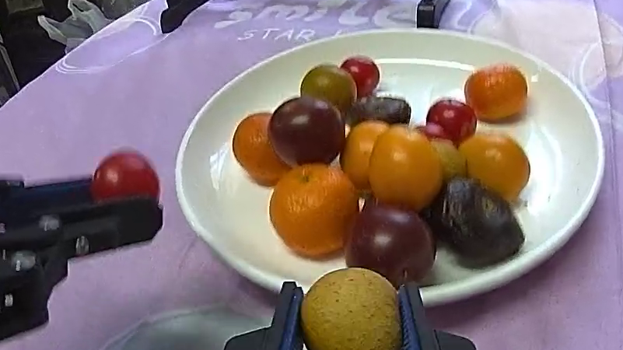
2.1 centimetres: is the dark fruit at (x=307, y=128) wider than that?
(1) No (2) Yes

(2)

Depth of the yellow-green fruit at (x=350, y=314) from the viewer?
(1) 15.4 centimetres (2) 32.7 centimetres (3) 22.4 centimetres (4) 10.5 centimetres

(4)

Not the pixel distance, the real one: how far is the red tomato at (x=125, y=174) from the yellow-green fruit at (x=350, y=314)?
(1) 49.5 centimetres (2) 10.5 centimetres (3) 22.8 centimetres

(2)

Roughly how far is the white plate at (x=424, y=65) from the dark fruit at (x=307, y=128) in the actual scene?
(1) 57.9 centimetres (2) 29.8 centimetres (3) 15.3 centimetres

(3)

Between the white plate at (x=424, y=65) and the red tomato at (x=125, y=174), which is further from where the shot was taken?
(1) the white plate (2) the red tomato

(1)

